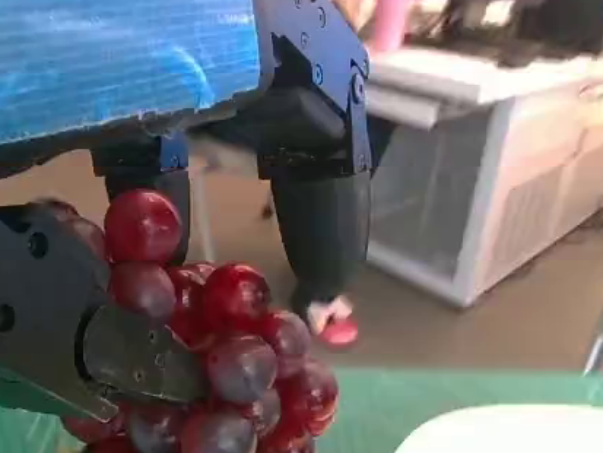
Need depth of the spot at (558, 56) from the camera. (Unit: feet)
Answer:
~6.6 feet
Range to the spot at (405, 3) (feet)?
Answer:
~5.1 feet
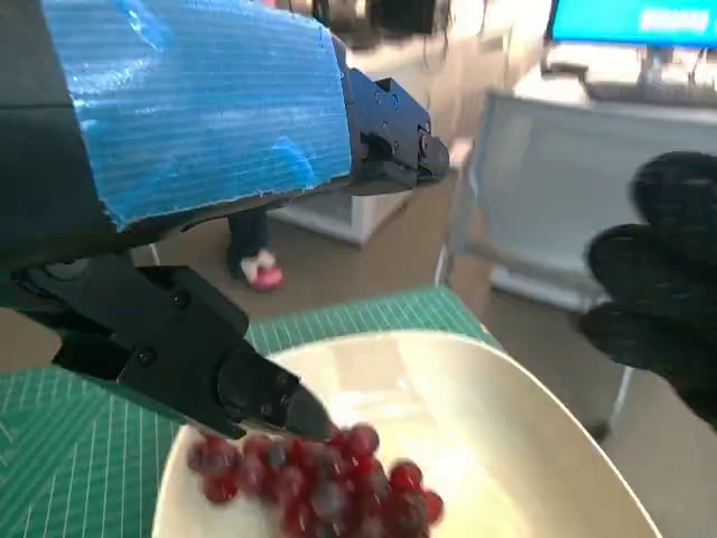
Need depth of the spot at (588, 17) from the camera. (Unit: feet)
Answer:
~3.4 feet
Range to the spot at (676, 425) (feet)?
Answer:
~4.0 feet
